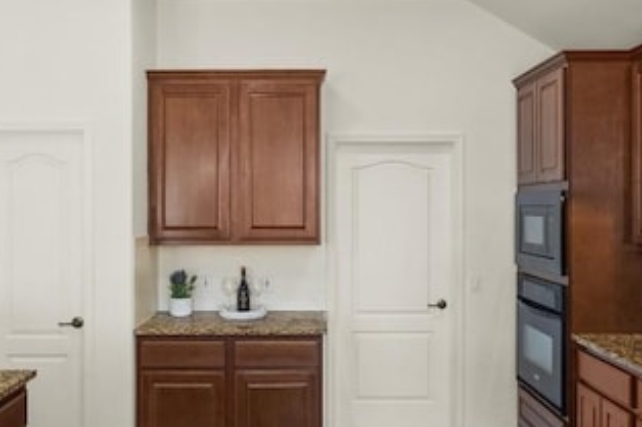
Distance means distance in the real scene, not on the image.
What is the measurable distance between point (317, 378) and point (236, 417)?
538 mm

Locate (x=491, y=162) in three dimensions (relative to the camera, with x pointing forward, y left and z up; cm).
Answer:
(440, -121, 37)

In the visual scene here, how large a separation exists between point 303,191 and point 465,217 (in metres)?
1.21

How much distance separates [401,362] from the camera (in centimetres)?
447

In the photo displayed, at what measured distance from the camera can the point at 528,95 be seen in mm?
4128

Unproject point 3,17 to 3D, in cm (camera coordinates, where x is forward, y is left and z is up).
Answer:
(365, 191, 118)

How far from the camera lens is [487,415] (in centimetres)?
440

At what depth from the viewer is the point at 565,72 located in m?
3.61

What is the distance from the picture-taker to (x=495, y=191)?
14.4 ft

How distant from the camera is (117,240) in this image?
12.0 ft

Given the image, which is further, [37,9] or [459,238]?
[459,238]

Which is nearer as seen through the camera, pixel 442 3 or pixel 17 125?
pixel 17 125

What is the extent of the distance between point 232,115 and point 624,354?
2615 mm

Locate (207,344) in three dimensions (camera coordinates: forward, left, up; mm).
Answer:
(3717, 681, -779)

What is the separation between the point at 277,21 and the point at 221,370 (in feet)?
7.83

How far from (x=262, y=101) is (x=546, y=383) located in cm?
249

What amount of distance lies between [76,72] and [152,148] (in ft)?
2.10

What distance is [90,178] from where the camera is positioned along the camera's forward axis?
3.67 metres

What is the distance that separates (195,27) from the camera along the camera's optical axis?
4.29 meters

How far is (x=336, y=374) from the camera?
4.44 meters

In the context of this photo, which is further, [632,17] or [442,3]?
[442,3]
